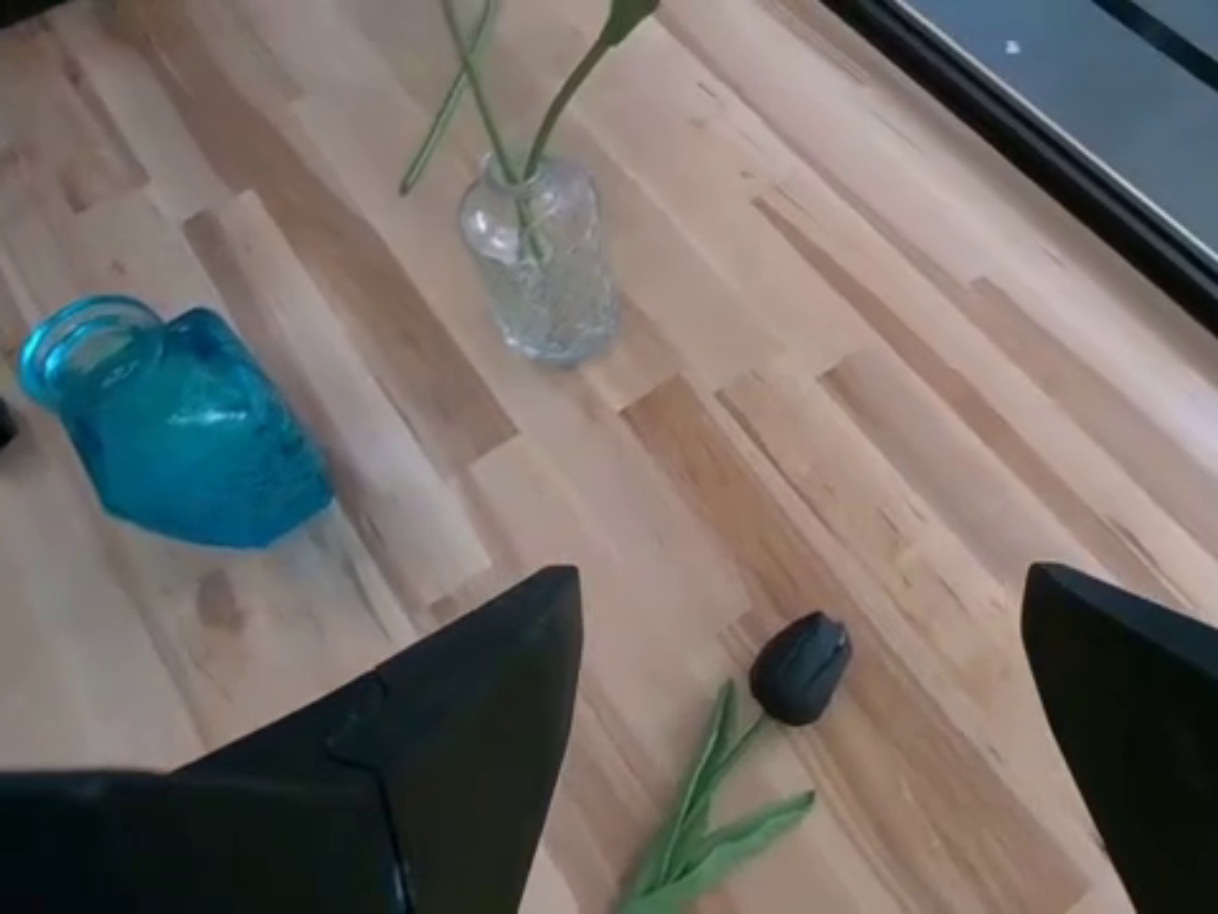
Operator: Suppose a fan blew on the blue vase from the side that faces the centre of the picture. Which way would it get pushed, right or left?
Robot: left
Operator: If you guide a person sharing the camera's view toward the blue vase by clock directions, with 12 straight ahead, is it closer to 3 o'clock or 9 o'clock?
Robot: 9 o'clock
